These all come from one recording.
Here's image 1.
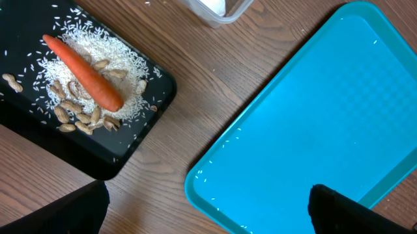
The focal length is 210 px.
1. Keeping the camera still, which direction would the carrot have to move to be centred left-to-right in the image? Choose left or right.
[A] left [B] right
[B]
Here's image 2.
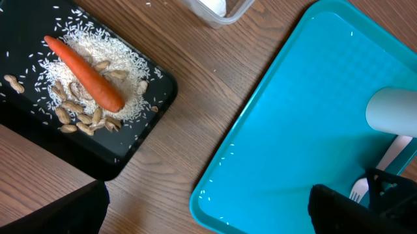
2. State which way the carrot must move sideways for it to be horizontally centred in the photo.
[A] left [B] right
[B]
